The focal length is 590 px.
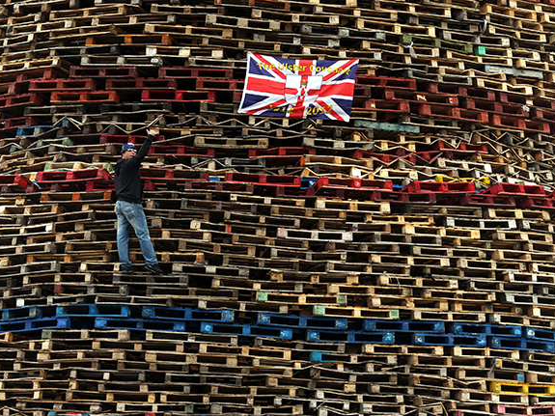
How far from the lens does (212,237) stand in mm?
9197

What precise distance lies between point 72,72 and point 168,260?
397cm

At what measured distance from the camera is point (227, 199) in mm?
9344

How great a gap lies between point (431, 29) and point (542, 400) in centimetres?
656

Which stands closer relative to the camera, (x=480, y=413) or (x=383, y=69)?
(x=480, y=413)

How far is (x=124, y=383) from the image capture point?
27.4 feet

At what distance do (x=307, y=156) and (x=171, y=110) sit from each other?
2493mm

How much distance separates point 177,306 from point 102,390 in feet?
5.06

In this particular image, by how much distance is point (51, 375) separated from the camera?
869 cm

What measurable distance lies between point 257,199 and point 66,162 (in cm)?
321

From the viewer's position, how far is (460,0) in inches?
440

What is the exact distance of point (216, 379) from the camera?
8500mm

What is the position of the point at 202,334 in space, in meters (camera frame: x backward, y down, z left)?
(-8.64, 1.85, 1.10)

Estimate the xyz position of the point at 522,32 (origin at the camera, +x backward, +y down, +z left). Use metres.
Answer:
(-11.32, -3.39, -4.73)

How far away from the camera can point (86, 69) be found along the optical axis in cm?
1034

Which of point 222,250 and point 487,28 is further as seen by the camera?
point 487,28

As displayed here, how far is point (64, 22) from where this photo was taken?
10.7 m

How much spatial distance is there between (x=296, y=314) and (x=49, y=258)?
3901mm

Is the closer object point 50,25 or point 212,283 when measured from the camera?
point 212,283

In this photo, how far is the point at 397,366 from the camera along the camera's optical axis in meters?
8.74

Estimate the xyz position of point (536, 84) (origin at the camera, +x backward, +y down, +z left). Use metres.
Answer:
(-11.05, -2.32, -4.87)
